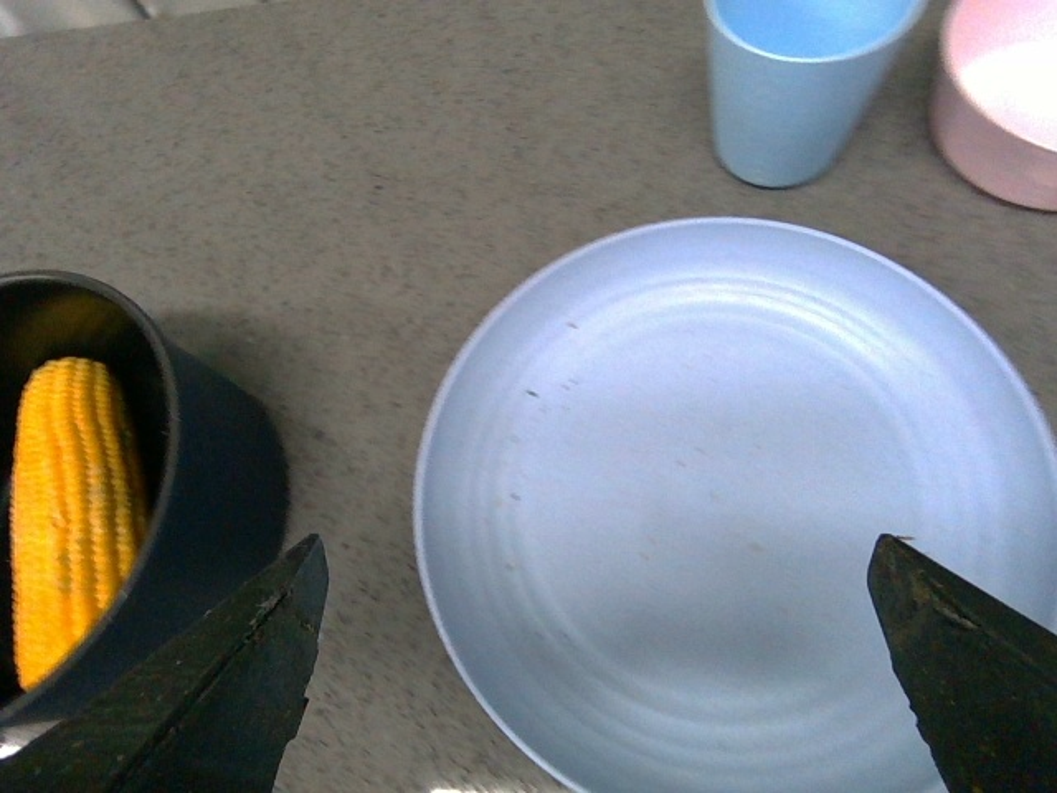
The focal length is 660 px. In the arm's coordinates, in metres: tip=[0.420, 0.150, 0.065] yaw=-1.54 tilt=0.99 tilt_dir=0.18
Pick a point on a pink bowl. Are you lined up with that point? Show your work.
Pink bowl: at (1008, 99)
Spot straight below the gripper: (639, 650)
Error right in the image ≈ 0.181 m
Error up in the image ≈ 0.236 m
Image right, in the arm's axes = (cos(yaw), sin(yaw)) = (cos(-1.54), sin(-1.54)) = (0.031, -1.000)
Image up, in the arm's axes = (-sin(yaw), cos(yaw)) = (1.000, 0.031)
Move = error right × image right + error up × image up = 0.181 × (0.031, -1.000) + 0.236 × (1.000, 0.031) = (0.242, -0.174) m
New position = tip + move = (0.420, 0.150) + (0.242, -0.174) = (0.662, -0.024) m
Length of the move = √(0.242² + (-0.174)²) = 0.298 m
Lined up (within 0.02 m)? 0.298 ≥ 0.02, so no
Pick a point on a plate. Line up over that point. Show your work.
Plate: at (727, 498)
Spot straight below the gripper: (639, 650)
Error right in the image ≈ 0.038 m
Error up in the image ≈ 0.055 m
Image right, in the arm's axes = (cos(yaw), sin(yaw)) = (cos(-1.54), sin(-1.54)) = (0.031, -1.000)
Image up, in the arm's axes = (-sin(yaw), cos(yaw)) = (1.000, 0.031)
Move = error right × image right + error up × image up = 0.038 × (0.031, -1.000) + 0.055 × (1.000, 0.031) = (0.056, -0.036) m
New position = tip + move = (0.420, 0.150) + (0.056, -0.036) = (0.476, 0.114) m
Length of the move = √(0.056² + (-0.036)²) = 0.067 m
Lined up before the move (within 0.02 m)? 0.067 ≥ 0.02, so no
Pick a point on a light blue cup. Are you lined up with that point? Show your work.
Light blue cup: at (793, 85)
Spot straight below the gripper: (639, 650)
Error right in the image ≈ 0.072 m
Error up in the image ≈ 0.190 m
Image right, in the arm's axes = (cos(yaw), sin(yaw)) = (cos(-1.54), sin(-1.54)) = (0.031, -1.000)
Image up, in the arm's axes = (-sin(yaw), cos(yaw)) = (1.000, 0.031)
Move = error right × image right + error up × image up = 0.072 × (0.031, -1.000) + 0.190 × (1.000, 0.031) = (0.192, -0.066) m
New position = tip + move = (0.420, 0.150) + (0.192, -0.066) = (0.612, 0.084) m
Length of the move = √(0.192² + (-0.066)²) = 0.203 m
Lined up (within 0.02 m)? 0.203 ≥ 0.02, so no
